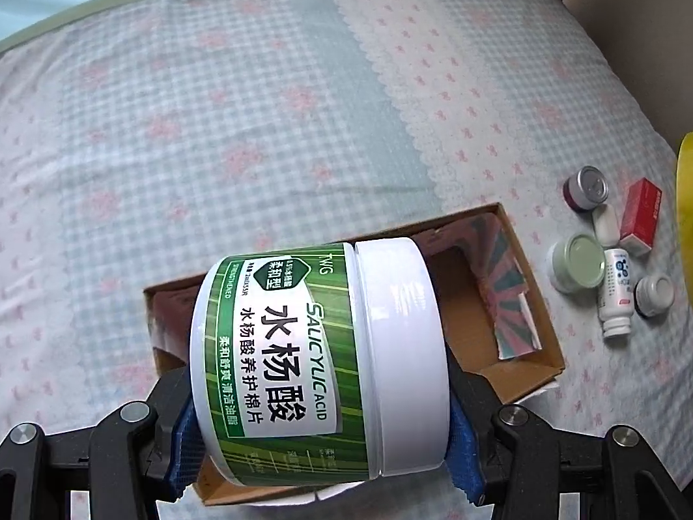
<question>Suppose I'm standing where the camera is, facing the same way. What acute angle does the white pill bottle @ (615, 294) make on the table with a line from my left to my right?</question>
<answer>88 degrees</answer>
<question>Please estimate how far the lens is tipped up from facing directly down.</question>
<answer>18 degrees</answer>
